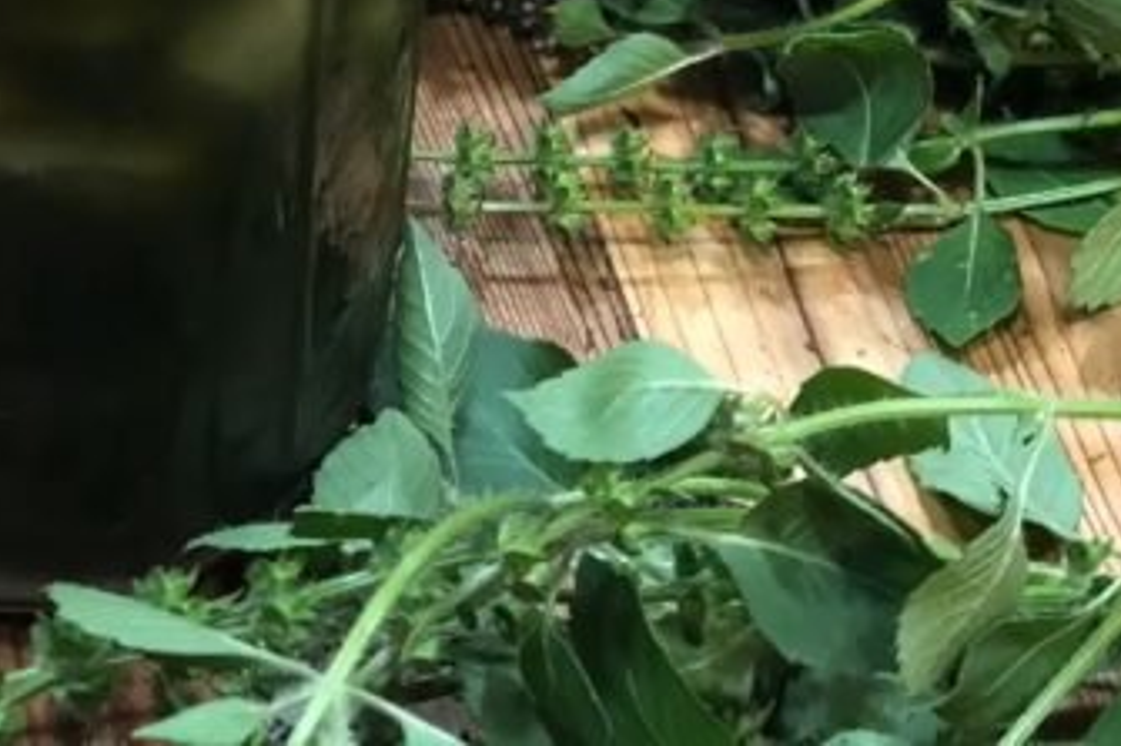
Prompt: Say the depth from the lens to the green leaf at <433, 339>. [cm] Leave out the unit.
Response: 51.5

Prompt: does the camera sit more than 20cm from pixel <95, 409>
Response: yes

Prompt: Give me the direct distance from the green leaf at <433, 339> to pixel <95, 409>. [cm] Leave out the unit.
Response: 4.3

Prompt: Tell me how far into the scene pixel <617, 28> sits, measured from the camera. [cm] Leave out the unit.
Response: 59.8

